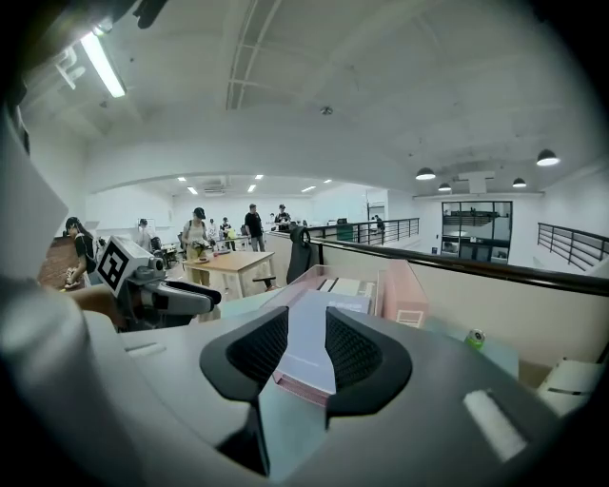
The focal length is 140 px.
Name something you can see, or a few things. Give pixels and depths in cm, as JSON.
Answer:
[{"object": "notebook", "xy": [336, 302], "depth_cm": 35.1}]

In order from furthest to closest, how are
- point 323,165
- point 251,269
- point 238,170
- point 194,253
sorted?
1. point 323,165
2. point 238,170
3. point 194,253
4. point 251,269

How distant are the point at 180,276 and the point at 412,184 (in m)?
8.38

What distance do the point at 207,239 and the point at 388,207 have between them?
5.59 metres

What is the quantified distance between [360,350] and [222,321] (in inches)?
3.02

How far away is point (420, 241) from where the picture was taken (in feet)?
17.47

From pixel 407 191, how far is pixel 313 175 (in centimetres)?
440.8

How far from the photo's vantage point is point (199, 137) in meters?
1.80

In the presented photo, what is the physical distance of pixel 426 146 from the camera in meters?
2.66

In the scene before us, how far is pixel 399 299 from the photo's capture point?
0.20m

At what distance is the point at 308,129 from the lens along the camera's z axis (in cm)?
258.9

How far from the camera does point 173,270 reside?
11.214 ft

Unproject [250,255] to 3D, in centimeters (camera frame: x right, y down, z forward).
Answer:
(-81.5, 24.1, 203.1)

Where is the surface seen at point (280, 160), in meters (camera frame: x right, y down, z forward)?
(-0.496, -1.540, 2.555)

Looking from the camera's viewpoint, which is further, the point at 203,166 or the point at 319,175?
the point at 319,175

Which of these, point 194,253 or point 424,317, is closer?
point 424,317

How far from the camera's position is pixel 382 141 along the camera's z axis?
2.97 meters

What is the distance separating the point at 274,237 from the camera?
2.22 m
